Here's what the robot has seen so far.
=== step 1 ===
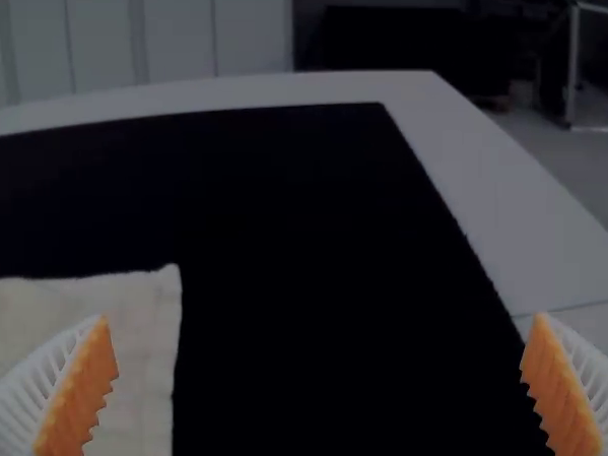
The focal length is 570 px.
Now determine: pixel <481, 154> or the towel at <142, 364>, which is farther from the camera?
Pixel <481, 154>
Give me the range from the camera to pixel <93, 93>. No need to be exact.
~1.1 m
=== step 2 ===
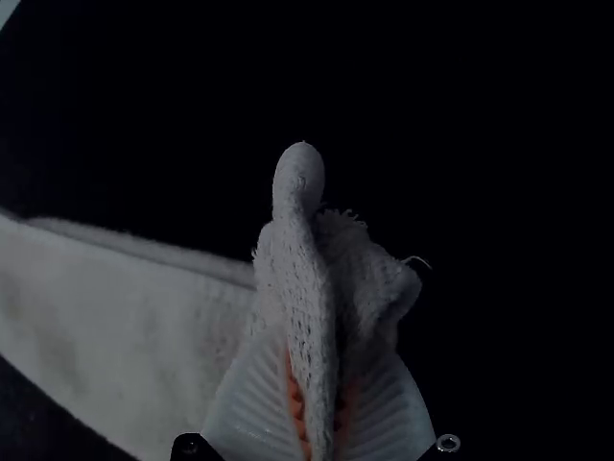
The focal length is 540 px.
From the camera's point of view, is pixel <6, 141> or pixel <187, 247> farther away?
Pixel <6, 141>
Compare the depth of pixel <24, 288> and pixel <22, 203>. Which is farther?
Pixel <22, 203>
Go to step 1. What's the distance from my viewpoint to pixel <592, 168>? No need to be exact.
~2.7 m
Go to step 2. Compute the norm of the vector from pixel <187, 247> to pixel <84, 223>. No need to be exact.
~0.1 m
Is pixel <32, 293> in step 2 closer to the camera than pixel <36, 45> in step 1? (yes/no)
Yes
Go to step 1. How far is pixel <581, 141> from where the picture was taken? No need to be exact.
~3.1 m
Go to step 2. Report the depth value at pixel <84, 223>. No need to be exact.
~0.3 m
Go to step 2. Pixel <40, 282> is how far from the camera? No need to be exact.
~0.3 m
